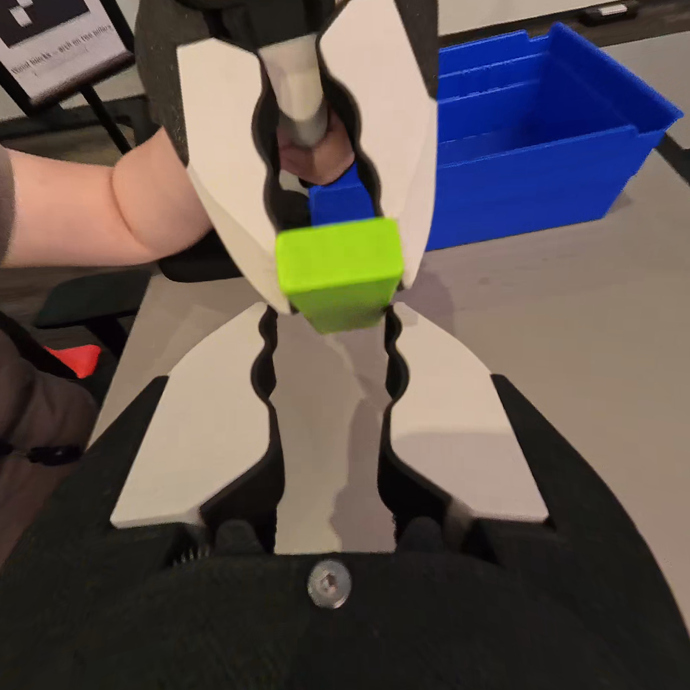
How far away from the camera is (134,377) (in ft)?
1.134

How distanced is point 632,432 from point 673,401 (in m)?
0.040

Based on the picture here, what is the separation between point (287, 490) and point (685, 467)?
260 millimetres

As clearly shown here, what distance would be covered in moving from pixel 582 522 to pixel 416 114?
108mm

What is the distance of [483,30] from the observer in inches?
89.07

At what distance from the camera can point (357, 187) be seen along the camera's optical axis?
286 mm

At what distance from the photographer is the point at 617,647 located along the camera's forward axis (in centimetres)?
5.1

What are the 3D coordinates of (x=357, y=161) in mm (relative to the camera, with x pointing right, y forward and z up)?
(4, 111, 57)

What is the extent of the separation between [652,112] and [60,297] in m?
0.775

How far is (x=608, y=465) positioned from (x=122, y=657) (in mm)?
289

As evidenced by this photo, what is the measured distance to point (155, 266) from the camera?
16.76 inches

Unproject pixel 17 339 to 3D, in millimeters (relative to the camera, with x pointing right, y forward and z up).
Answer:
(-475, 519, 10)

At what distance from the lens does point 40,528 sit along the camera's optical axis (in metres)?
0.061

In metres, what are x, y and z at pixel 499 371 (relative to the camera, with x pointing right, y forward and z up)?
(0.121, 0.295, -0.019)

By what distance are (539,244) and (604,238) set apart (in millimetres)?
58

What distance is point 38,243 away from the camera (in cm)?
33.4

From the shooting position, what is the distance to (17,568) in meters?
0.056

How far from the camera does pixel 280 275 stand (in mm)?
86
